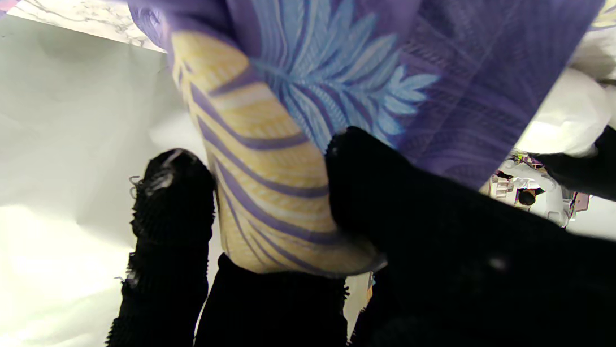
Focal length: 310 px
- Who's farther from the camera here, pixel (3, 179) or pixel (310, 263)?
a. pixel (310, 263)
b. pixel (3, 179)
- b.
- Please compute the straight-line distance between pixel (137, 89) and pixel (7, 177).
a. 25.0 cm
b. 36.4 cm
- a.
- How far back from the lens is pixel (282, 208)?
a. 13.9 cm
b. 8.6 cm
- b.
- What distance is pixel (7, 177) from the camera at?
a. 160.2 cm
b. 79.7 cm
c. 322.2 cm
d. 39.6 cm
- d.
